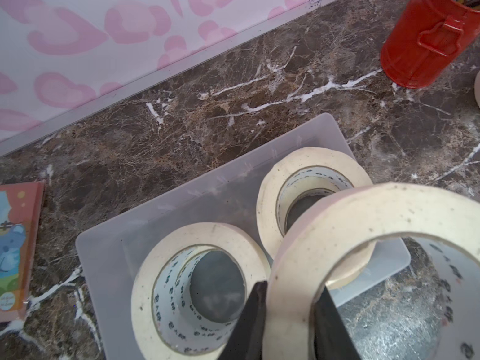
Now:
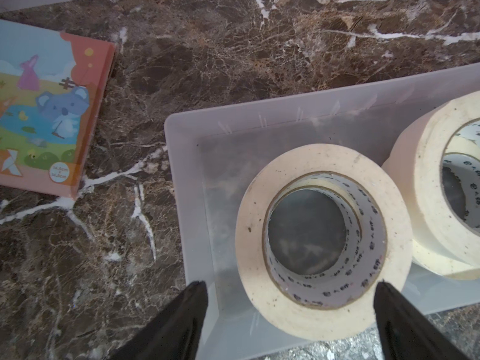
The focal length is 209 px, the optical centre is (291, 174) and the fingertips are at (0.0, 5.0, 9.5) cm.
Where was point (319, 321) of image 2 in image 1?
out of view
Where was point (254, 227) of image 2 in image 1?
[145, 305]
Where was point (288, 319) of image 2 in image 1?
out of view
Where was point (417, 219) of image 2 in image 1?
[267, 258]
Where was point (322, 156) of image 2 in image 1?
[187, 235]
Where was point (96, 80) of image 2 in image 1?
[30, 214]
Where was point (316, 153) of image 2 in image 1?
[183, 233]
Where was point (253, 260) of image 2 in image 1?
[147, 331]
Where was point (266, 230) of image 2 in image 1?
[159, 302]
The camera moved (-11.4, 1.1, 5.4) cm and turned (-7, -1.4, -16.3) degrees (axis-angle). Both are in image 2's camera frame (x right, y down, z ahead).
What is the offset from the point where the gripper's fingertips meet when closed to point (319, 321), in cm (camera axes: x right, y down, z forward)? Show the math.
In image 1: out of view, so can't triangulate
Depth ≈ 12.8 cm
Right of the camera ≈ 1.8 cm
Down from the camera ≈ 8.4 cm
Offset = (right, down, depth) - fingertips = (1.8, 8.4, 12.8) - (0.0, 5.0, 9.5) = (1.8, 3.4, 3.3) cm
Is that point where the fingertips would close? no
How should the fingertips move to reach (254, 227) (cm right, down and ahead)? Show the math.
In image 1: (145, 305)
Lens distortion: small
With the camera's turn undone = (145, 305) rotated by (7, 1.4, 16.3) degrees = (135, 229)
Shift in x = 135 - 254 = -119 px
Pixels from centre = 135 - 291 = -156 px
Depth = (focal length * move right - pixels from centre * move ahead) / shift = (209 * (-11.4) - (-156) * 5.4) / (-119) = (-2382.6 - (-842.4)) / (-119) = -1540.2 / (-119) = 12.9 cm
Right of the camera ≈ -2.2 cm
Down from the camera ≈ 3.1 cm
Offset = (right, down, depth) - fingertips = (-2.2, 3.1, 12.9) - (0.0, 5.0, 9.5) = (-2.2, -1.9, 3.4) cm
Is that point where the fingertips would close? no
